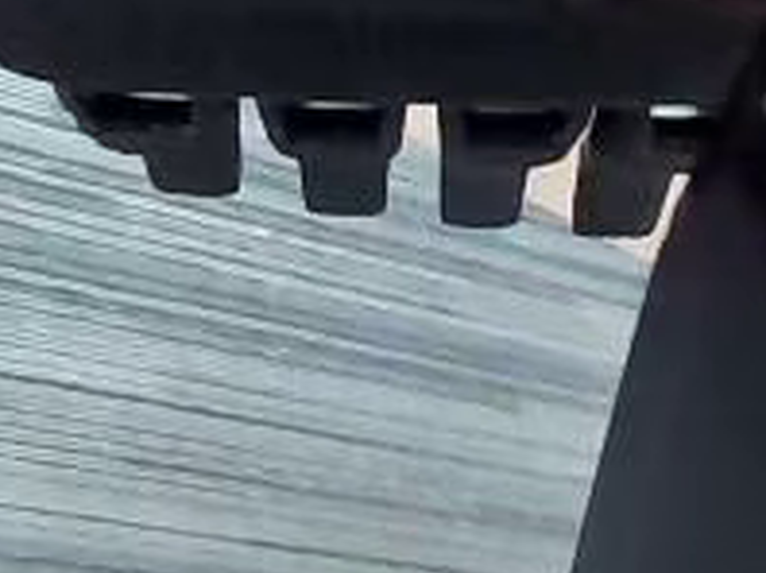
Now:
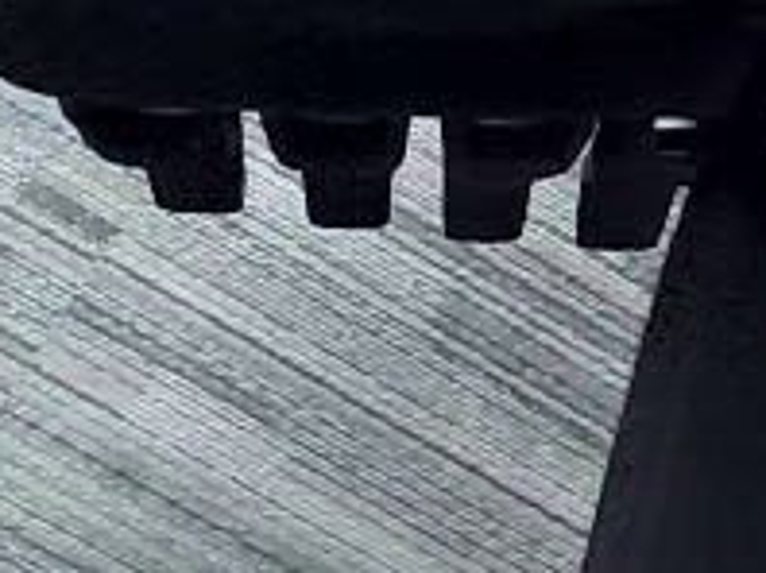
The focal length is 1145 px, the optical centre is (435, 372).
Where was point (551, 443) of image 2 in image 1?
[53, 305]
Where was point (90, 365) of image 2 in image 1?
out of view
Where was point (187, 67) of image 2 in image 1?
on the gripper
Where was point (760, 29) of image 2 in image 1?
on the gripper
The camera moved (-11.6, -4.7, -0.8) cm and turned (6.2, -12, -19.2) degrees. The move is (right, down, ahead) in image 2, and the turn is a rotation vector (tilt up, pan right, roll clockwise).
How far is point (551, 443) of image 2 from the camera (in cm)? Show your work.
In image 1: (53, 305)
Lens distortion: small
Without the rotation = (53, 305) rotated by (-6.2, 12, 19.2) degrees = (323, 350)
Parallax in x = 323 - 551 = -228 px
Pixels from centre = 323 - 435 = -112 px
Depth = (focal length · move right - pixels from centre · move ahead) / parallax = (1145 · (-11.6) - (-112) · (-0.8)) / (-228) = (-13282 - 89.6) / (-228) = -13371.6 / (-228) = 58.6 cm
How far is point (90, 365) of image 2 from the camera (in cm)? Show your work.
In image 1: out of view, so can't triangulate
Depth ≈ 55.6 cm
